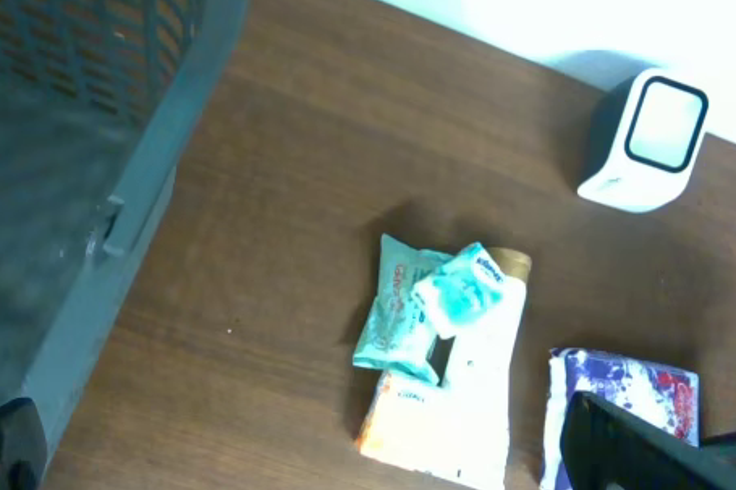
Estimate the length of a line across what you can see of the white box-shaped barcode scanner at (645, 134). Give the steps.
True size ≈ 14.0 cm
Opposite edges: (621, 208), (666, 73)
Size in pixels = √((666 - 621)² + (208 - 73)²) = 142 px
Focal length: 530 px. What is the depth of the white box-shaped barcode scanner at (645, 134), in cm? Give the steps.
Depth = focal length × true size / size in pixels = 530 × 14.0 / 142 = 52.3 cm
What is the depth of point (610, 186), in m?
0.539
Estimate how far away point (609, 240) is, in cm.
56.4
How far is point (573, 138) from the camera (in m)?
0.584
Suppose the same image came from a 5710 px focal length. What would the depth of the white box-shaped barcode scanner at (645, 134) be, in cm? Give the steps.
Depth = focal length × true size / size in pixels = 5710 × 14.0 / 142 = 563.0 cm
